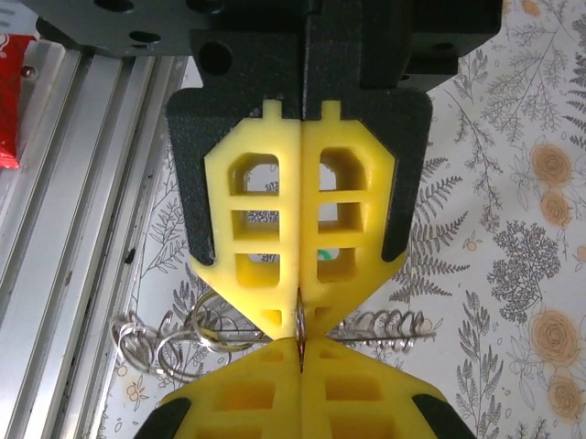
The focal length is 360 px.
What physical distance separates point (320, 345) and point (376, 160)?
0.145 ft

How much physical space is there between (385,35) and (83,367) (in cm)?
24.2

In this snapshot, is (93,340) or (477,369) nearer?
(93,340)

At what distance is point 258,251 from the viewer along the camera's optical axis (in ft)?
0.27

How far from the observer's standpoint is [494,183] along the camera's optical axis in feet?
0.97

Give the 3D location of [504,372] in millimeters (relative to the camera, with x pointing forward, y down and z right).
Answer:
(255, 111, 151)

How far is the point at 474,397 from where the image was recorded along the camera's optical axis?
246mm

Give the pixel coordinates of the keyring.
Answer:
(299, 334)

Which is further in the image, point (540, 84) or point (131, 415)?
point (540, 84)

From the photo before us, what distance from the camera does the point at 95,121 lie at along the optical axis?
256 mm

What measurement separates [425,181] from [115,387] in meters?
0.26

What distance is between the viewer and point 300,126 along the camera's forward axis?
0.07 meters

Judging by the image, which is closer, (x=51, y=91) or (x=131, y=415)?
(x=131, y=415)

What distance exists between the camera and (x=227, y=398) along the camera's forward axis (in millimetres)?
68

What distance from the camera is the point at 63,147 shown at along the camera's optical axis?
0.25 m

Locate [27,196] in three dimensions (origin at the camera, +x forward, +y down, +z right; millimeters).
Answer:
(233, -15, -177)

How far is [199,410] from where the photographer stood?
0.197ft

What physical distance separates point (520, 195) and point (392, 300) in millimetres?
149
